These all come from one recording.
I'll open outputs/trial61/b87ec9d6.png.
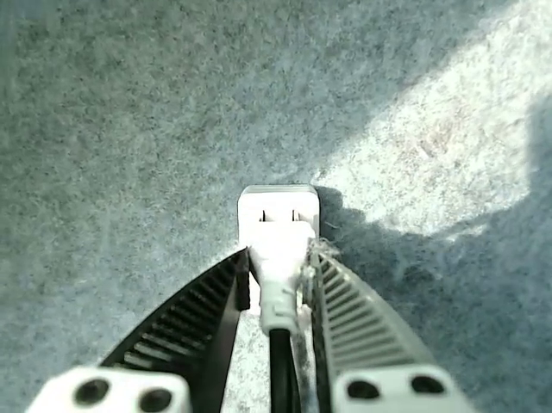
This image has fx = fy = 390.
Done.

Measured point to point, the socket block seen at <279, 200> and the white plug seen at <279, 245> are 0.015 m apart.
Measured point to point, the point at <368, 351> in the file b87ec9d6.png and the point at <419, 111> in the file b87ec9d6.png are 0.077 m apart.
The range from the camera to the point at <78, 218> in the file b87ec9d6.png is 0.143 m.
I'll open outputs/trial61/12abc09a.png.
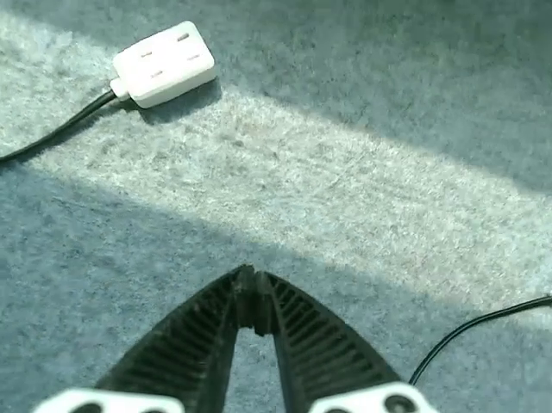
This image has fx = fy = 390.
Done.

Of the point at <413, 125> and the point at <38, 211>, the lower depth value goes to the point at <38, 211>.
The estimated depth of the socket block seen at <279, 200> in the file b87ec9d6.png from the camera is 0.130 m.
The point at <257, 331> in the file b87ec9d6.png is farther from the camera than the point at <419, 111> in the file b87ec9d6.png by 0.033 m.
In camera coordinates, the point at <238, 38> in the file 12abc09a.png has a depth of 0.237 m.
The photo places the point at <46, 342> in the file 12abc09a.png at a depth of 0.211 m.
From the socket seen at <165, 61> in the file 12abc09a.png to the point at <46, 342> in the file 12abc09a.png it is 0.166 m.
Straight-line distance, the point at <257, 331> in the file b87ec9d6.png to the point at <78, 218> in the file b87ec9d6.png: 0.080 m.
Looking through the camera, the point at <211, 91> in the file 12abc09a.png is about 0.232 m away.
